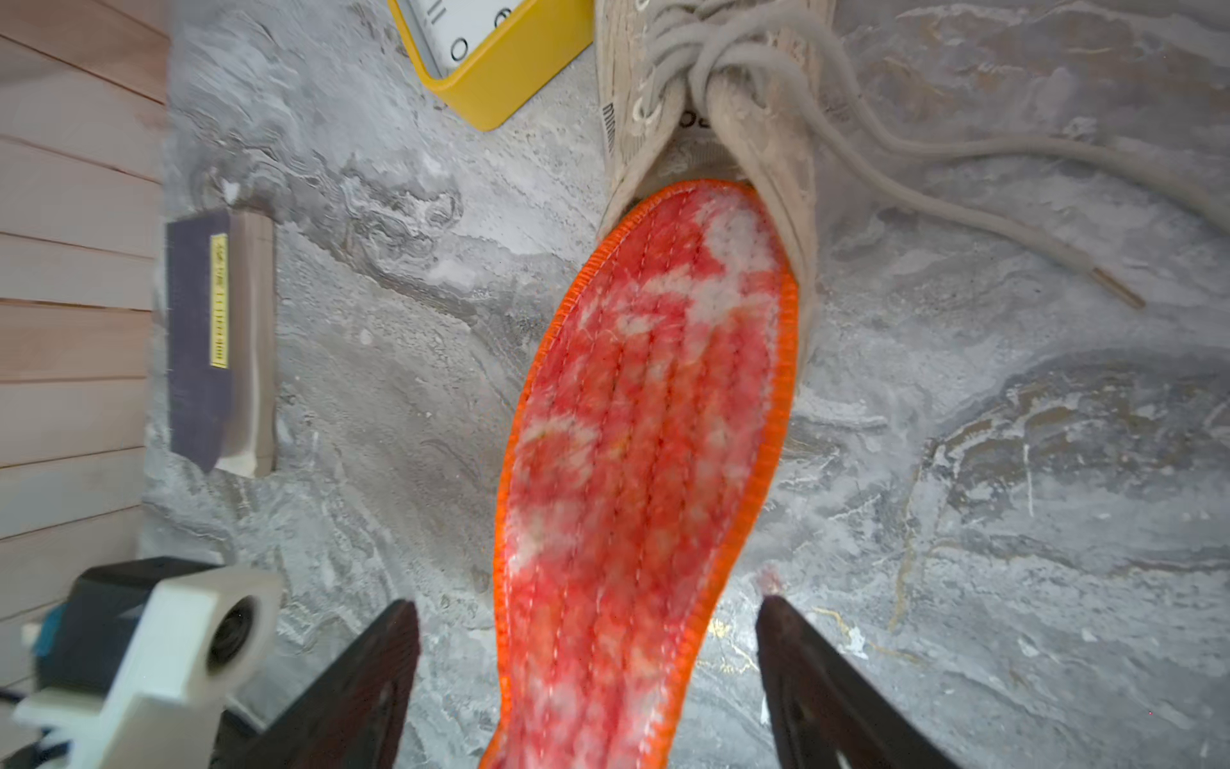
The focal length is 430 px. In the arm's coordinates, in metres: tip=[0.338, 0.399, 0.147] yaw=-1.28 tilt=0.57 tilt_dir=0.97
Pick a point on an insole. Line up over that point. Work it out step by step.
Insole: at (638, 466)
Going straight down, the gripper lands at: (609, 600)
Gap right in the image ≈ 0.004 m
Gap up in the image ≈ 0.029 m
Image right, in the arm's axes = (cos(yaw), sin(yaw)) = (cos(-1.28), sin(-1.28)) = (0.287, -0.958)
Image up, in the arm's axes = (-sin(yaw), cos(yaw)) = (0.958, 0.287)
Move = gap right · image right + gap up · image up = 0.004 · (0.287, -0.958) + 0.029 · (0.958, 0.287) = (0.029, 0.004) m
Goal = tip + move = (0.338, 0.399) + (0.029, 0.004) = (0.367, 0.403) m
Distance to move = √(0.029² + 0.004²) = 0.029 m
Lined up before the move (within 0.02 m)? 0.029 ≥ 0.02, so no
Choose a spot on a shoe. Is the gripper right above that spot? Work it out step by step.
Shoe: at (665, 120)
Going straight down, the gripper lands at: (609, 600)
Gap right in the image ≈ 0.005 m
Gap up in the image ≈ 0.123 m
Image right, in the arm's axes = (cos(yaw), sin(yaw)) = (cos(-1.28), sin(-1.28)) = (0.287, -0.958)
Image up, in the arm's axes = (-sin(yaw), cos(yaw)) = (0.958, 0.287)
Move = gap right · image right + gap up · image up = 0.005 · (0.287, -0.958) + 0.123 · (0.958, 0.287) = (0.119, 0.031) m
Goal = tip + move = (0.338, 0.399) + (0.119, 0.031) = (0.457, 0.430) m
Distance to move = √(0.119² + 0.031²) = 0.123 m
Lined up (within 0.02 m)? 0.123 ≥ 0.02, so no
